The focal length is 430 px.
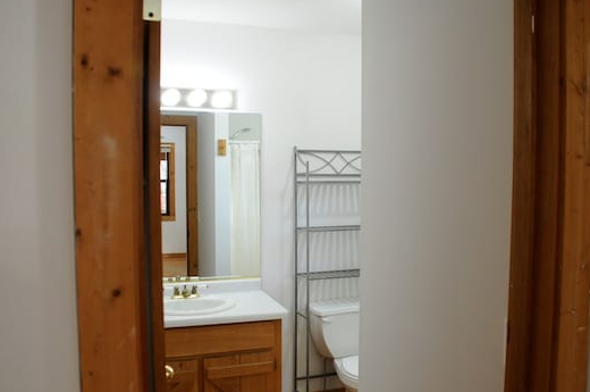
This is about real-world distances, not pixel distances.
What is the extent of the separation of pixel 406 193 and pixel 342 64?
1.97 meters

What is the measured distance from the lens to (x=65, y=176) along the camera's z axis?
0.68 metres

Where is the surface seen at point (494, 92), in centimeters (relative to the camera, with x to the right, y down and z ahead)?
(53, -27, 113)

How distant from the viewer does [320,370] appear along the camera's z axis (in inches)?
123

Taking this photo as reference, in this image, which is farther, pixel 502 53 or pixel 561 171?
pixel 502 53

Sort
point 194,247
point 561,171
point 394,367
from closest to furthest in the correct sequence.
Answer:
point 561,171
point 394,367
point 194,247

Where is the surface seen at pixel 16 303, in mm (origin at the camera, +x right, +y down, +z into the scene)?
(-419, 163, 662)

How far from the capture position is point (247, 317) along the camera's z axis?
239 centimetres

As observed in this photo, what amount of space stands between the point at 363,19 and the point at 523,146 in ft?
3.52

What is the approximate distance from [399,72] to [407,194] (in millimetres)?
435

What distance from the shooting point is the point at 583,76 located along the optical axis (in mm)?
843

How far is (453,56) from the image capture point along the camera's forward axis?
50.3 inches

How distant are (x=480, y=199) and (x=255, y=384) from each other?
1.82 metres

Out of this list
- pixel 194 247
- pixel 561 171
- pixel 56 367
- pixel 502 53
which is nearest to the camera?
pixel 56 367

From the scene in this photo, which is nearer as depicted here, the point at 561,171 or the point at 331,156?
the point at 561,171

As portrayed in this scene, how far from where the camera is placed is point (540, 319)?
2.85 ft

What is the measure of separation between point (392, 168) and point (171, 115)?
180 cm

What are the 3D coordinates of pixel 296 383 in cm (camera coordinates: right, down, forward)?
(1, 134, 304)

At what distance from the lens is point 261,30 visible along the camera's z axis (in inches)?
119

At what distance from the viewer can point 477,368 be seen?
118 centimetres

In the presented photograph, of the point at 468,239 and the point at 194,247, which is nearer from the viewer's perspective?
the point at 468,239

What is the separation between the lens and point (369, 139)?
172cm

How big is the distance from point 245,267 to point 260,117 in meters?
1.04
